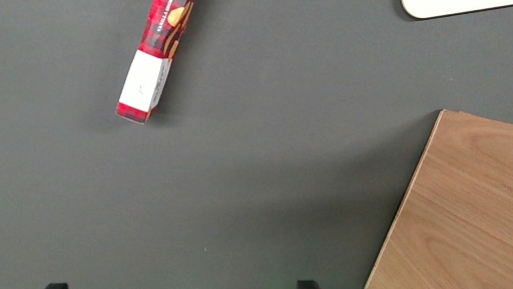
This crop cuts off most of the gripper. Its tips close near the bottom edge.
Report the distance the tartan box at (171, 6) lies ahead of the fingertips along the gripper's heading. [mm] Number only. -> 357
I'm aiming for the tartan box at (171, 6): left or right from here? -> left
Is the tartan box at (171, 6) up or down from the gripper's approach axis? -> up
